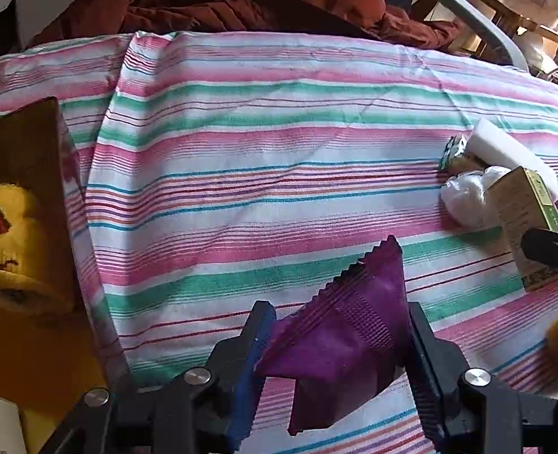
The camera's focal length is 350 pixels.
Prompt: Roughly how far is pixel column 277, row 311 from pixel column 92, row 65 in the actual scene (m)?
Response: 0.308 meters

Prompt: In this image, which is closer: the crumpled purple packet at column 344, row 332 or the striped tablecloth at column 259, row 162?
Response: the crumpled purple packet

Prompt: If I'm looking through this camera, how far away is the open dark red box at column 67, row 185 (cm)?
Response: 16.7 centimeters

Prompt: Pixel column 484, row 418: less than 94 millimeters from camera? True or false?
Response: true

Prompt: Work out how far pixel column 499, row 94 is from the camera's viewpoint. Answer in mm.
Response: 376 millimeters

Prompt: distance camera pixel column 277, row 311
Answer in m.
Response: 0.187 meters

